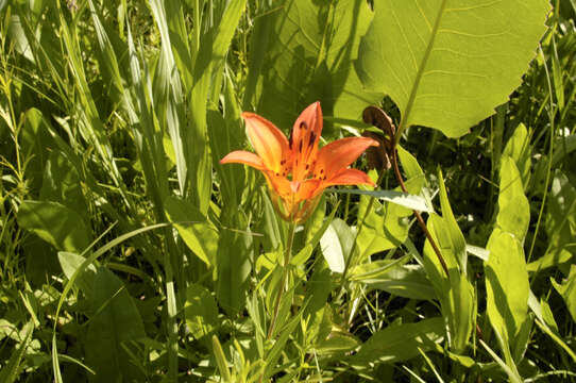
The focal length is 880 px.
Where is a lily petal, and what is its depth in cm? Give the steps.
Pixel: (305, 140)
Opposite edges: (298, 180), (315, 102)
Apparent size = √((315 − 298)² + (180 − 102)²) = 80 px
True size ≈ 4.7 cm
Depth = focal length × true size ÷ apparent size = 880 × 4.7 ÷ 80 = 51.7 cm
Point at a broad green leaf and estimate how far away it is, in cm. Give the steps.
Pixel: (458, 275)
Opposite edges: (439, 172), (462, 351)
Apparent size = √((462 − 439)² + (351 − 172)²) = 180 px
True size ≈ 12.0 cm
Depth = focal length × true size ÷ apparent size = 880 × 12.0 ÷ 180 = 58.7 cm
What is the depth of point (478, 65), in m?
0.598
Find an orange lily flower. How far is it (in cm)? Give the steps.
Pixel: (300, 162)
Opposite edges: (229, 153), (371, 180)
Apparent size = √((371 − 229)² + (180 − 153)²) = 145 px
True size ≈ 8.4 cm
Depth = focal length × true size ÷ apparent size = 880 × 8.4 ÷ 145 = 51.0 cm
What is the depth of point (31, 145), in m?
0.686
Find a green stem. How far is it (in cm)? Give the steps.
Pixel: (283, 278)
Opposite edges: (270, 338), (293, 222)
Apparent size = √((293 − 270)² + (338 − 222)²) = 118 px
True size ≈ 6.8 cm
Depth = focal length × true size ÷ apparent size = 880 × 6.8 ÷ 118 = 50.7 cm
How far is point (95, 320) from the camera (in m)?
0.582
